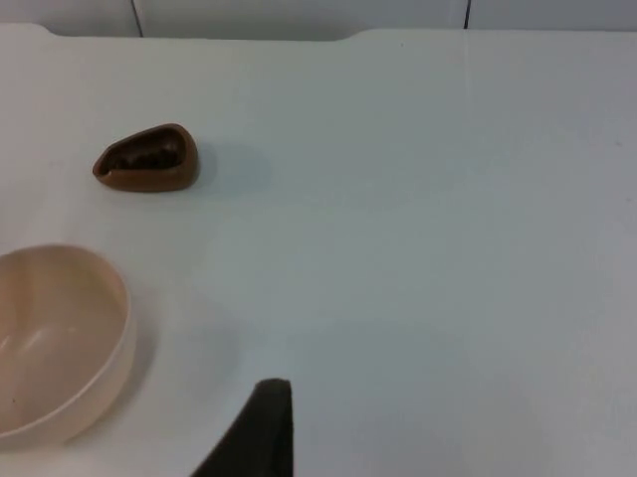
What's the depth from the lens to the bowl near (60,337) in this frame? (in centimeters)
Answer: 45.7
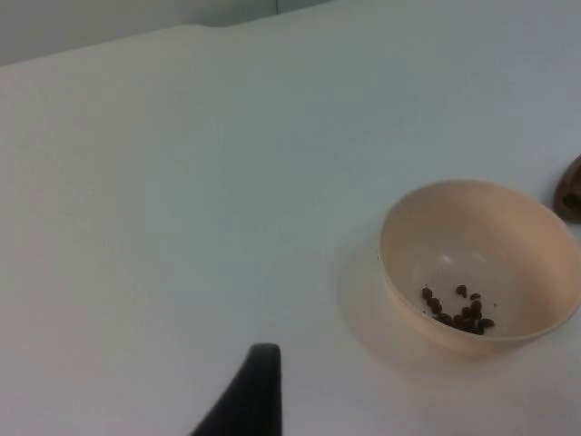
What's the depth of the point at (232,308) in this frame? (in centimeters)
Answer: 45.4
